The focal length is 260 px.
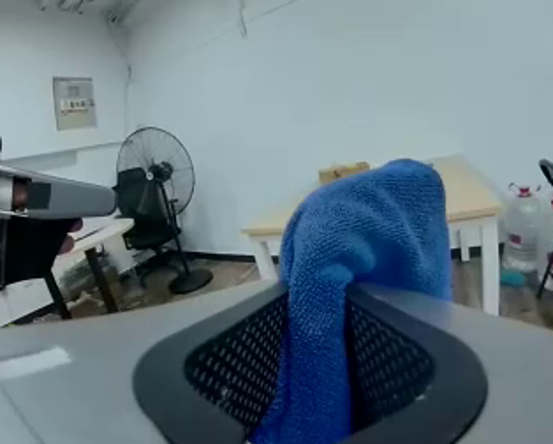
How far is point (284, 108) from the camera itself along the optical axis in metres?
1.924

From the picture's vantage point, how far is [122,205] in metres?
2.555

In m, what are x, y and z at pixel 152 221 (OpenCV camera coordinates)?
(-1.169, 0.025, 2.494)

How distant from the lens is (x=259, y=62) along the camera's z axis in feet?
6.207

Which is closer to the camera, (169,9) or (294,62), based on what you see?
(294,62)

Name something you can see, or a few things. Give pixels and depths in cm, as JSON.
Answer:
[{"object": "cloth", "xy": [361, 229], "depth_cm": 10.0}]

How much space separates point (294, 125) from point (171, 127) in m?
1.476

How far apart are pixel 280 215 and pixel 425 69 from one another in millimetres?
1296

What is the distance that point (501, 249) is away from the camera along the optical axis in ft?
4.736

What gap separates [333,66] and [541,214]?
163.5 centimetres

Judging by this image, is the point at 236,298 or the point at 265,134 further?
the point at 265,134

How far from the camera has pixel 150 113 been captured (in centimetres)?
278.6

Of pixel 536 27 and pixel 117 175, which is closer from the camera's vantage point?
pixel 536 27

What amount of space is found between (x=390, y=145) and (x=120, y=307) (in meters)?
2.570

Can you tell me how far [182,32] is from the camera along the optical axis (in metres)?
2.204

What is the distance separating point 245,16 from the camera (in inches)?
71.12

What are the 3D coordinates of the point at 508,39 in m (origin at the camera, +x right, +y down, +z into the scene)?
(1.402, -1.038, 0.980)

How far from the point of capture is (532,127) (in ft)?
3.637
